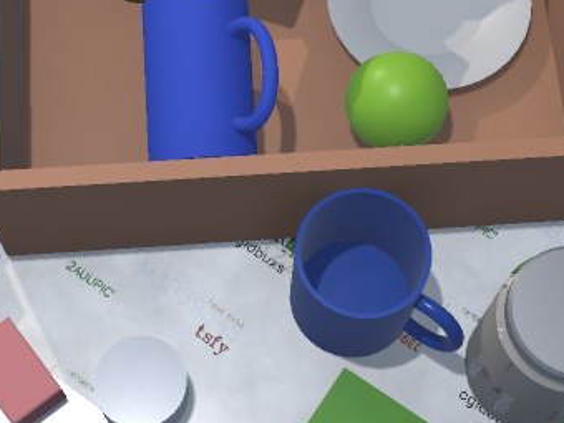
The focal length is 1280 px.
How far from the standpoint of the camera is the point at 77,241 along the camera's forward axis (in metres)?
0.837

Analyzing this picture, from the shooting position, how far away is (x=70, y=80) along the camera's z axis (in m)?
0.897

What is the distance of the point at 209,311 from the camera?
846 millimetres

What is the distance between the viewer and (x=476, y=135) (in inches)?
35.09

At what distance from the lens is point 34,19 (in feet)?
2.994

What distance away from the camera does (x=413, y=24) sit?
915 mm

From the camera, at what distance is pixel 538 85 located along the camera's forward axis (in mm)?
906

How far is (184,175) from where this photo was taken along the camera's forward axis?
0.749m

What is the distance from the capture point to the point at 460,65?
89.7 centimetres
